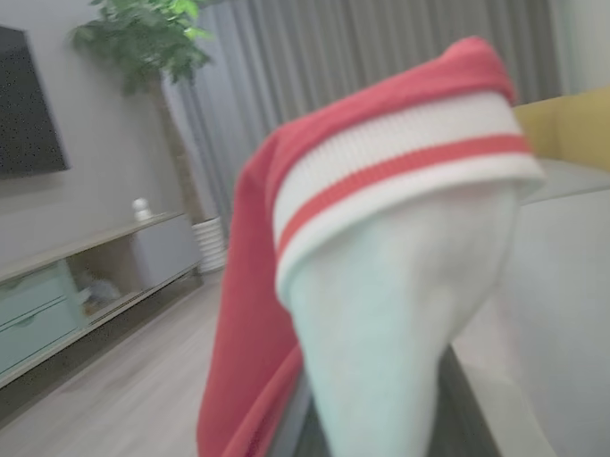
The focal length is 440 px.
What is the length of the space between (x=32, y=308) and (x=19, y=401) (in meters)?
0.382

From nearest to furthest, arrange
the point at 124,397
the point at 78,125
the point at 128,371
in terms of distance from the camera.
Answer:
the point at 124,397 → the point at 128,371 → the point at 78,125

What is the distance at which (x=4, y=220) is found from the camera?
2.213m

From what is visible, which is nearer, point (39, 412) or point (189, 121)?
point (39, 412)

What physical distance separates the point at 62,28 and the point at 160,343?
1.990 m

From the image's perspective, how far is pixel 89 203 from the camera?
2713 mm

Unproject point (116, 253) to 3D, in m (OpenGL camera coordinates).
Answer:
(-0.996, -0.134, -2.515)

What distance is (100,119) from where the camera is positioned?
293.3cm

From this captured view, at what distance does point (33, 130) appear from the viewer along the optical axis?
2.362 meters

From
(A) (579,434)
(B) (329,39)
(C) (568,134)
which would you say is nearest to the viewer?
(A) (579,434)

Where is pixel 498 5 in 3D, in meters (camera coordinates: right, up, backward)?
(1.464, 1.705, -3.138)

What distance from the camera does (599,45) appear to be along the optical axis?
2.300 m

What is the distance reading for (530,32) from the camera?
10.204 feet

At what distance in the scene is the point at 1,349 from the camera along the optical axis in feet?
5.602

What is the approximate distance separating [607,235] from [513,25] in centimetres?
292.3

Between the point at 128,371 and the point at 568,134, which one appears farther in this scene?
the point at 568,134

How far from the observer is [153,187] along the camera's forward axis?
326.6 centimetres

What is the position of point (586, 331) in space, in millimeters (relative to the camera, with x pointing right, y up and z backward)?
(423, -156, -594)

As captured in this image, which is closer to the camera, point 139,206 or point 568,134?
point 568,134

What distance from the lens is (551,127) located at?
7.821ft

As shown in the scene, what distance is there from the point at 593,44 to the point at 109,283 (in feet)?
10.224

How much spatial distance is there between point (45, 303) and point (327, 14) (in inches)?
111.71

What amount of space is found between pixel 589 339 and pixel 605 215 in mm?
567
